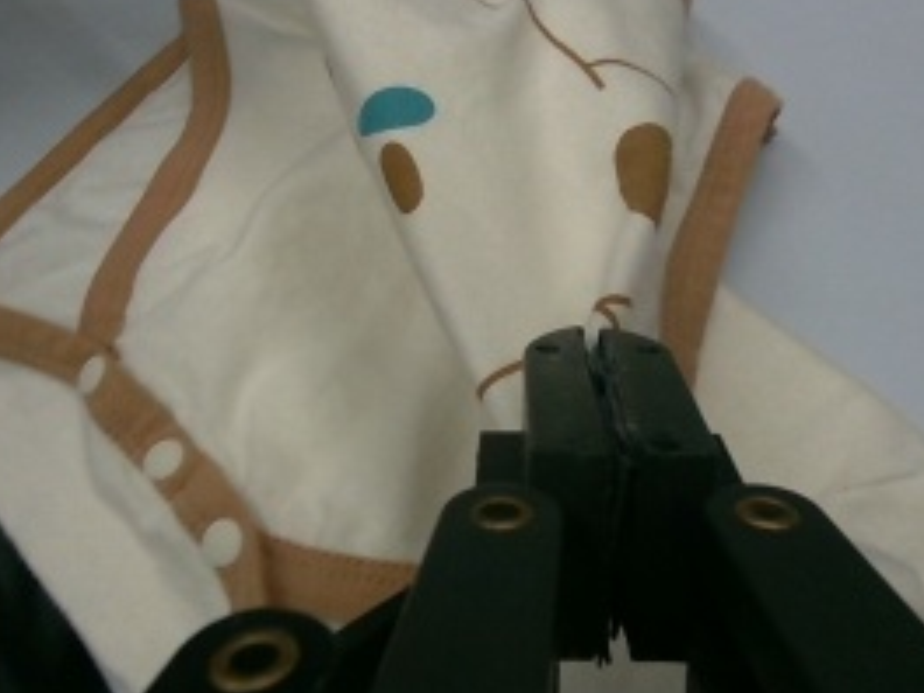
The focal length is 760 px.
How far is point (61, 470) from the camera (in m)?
0.165
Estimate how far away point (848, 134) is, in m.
0.214
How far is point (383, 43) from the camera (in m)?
0.172
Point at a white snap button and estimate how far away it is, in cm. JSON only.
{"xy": [222, 544], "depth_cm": 14.8}
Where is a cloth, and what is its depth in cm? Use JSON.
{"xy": [411, 173], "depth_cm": 15.4}
